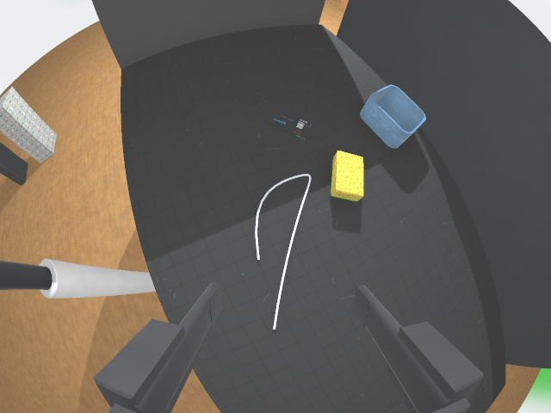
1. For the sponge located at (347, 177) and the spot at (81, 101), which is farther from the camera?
spot at (81, 101)
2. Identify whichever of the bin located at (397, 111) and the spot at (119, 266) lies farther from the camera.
spot at (119, 266)
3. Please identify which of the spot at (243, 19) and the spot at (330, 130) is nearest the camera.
spot at (330, 130)
